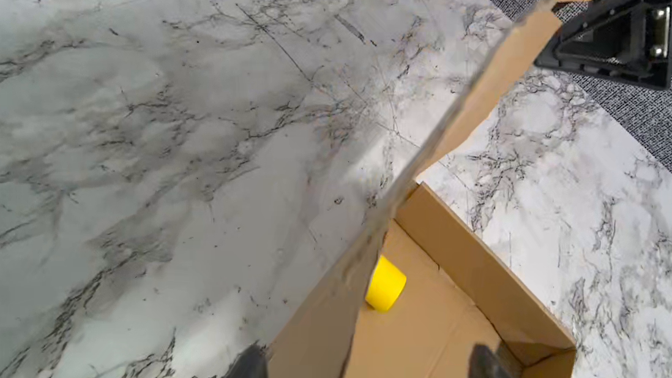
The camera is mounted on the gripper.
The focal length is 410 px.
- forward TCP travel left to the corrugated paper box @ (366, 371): 115 mm
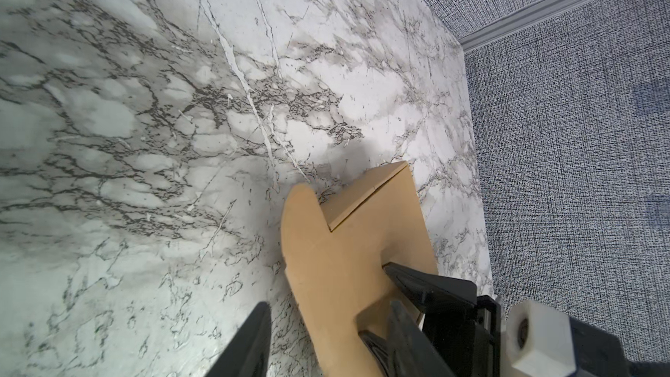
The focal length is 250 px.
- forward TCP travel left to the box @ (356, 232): 115 mm
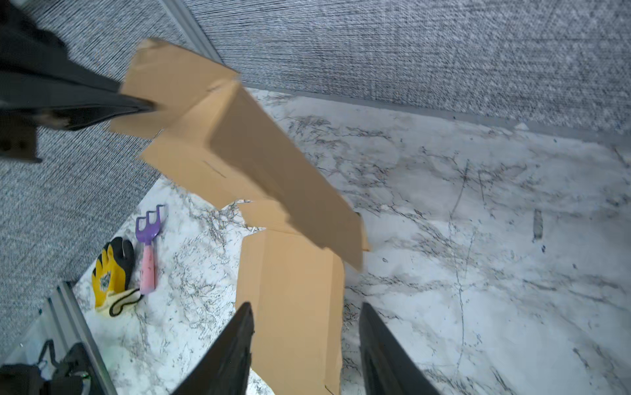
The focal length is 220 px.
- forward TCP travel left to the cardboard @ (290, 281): 152 mm
